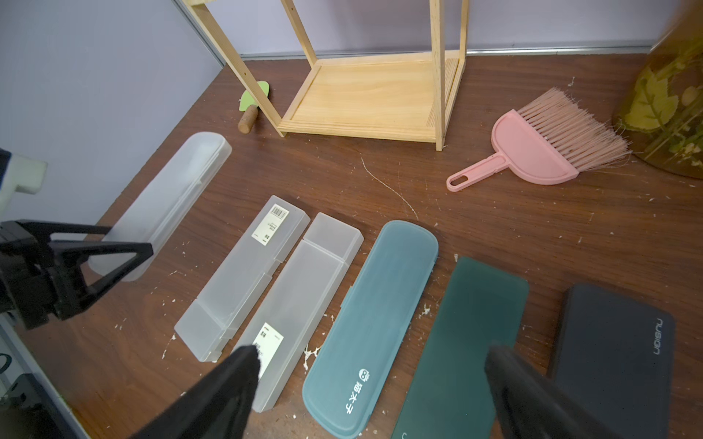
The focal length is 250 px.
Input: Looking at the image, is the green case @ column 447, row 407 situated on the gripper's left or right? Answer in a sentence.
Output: To grasp the green case @ column 447, row 407, the jaws have to slide right.
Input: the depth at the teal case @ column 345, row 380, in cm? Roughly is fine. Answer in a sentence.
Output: The camera sees the teal case @ column 345, row 380 at a depth of 25 cm.
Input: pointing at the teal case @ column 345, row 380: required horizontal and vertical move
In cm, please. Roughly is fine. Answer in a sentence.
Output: The horizontal and vertical correction to target the teal case @ column 345, row 380 is 2 cm left and 16 cm down.
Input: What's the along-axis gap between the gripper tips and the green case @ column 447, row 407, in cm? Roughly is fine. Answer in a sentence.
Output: In the pointing direction, the distance still to close between the jaws and the green case @ column 447, row 407 is 6 cm.
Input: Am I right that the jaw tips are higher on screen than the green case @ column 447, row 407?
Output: Yes.
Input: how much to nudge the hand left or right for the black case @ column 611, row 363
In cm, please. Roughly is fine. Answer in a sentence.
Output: The off-center distance of the black case @ column 611, row 363 from the gripper centerline is 20 cm right.
